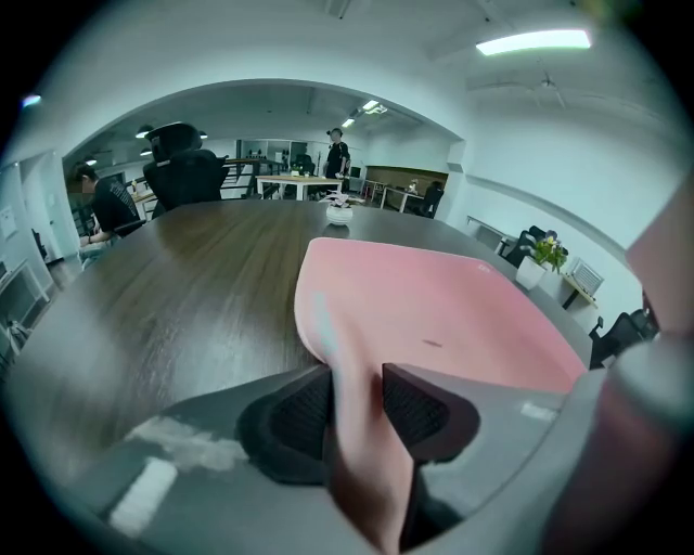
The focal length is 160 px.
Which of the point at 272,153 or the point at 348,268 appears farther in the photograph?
the point at 272,153

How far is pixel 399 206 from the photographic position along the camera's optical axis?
184.32 inches

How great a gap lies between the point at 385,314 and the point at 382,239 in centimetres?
24.5

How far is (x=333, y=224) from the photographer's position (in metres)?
0.376

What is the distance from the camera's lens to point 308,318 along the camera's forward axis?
5.08 inches

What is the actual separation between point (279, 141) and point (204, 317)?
6787mm

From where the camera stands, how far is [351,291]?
152 mm

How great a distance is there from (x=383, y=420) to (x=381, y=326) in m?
0.070

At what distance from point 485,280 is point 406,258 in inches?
5.40

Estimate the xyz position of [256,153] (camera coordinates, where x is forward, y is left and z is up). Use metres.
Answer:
(4.381, 3.324, 4.553)

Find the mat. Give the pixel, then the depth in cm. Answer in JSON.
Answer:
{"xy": [434, 315], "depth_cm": 14.7}

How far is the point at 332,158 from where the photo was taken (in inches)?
99.84

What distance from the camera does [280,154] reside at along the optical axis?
4601 millimetres

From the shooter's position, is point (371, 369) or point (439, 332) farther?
point (439, 332)

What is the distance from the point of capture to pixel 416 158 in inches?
137.77

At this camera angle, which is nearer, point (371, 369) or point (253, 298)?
point (371, 369)

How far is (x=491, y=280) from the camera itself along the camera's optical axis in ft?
0.740

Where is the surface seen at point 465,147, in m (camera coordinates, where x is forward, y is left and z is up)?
(2.100, -2.085, 2.458)
